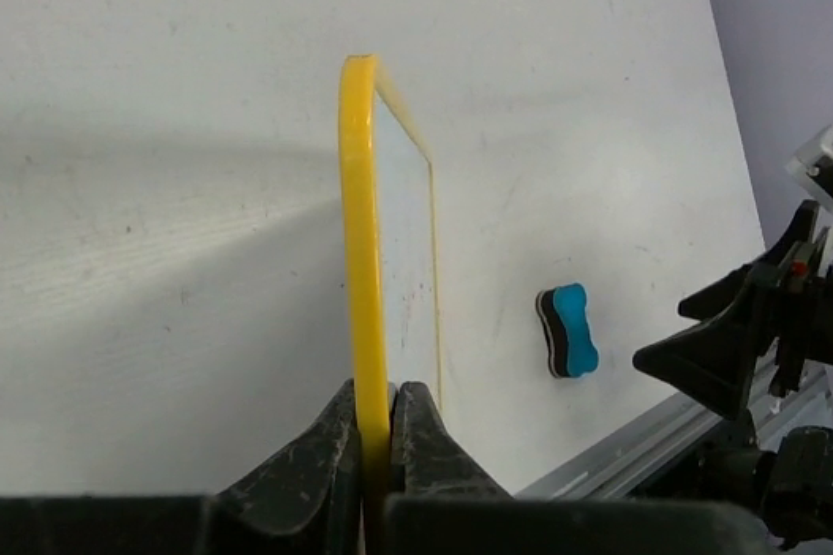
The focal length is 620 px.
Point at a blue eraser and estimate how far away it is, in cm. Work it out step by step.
Position in the image: (572, 358)
Edges: (559, 288), (578, 376)
Apparent size = √((578 − 559)² + (376 − 288)²) = 90 px
Real size ≈ 7.1 cm
Distance = focal length × real size / apparent size = 620 × 7.1 / 90 = 48.9 cm
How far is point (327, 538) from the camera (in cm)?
7.1
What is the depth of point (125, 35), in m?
0.328
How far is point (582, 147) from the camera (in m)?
0.535
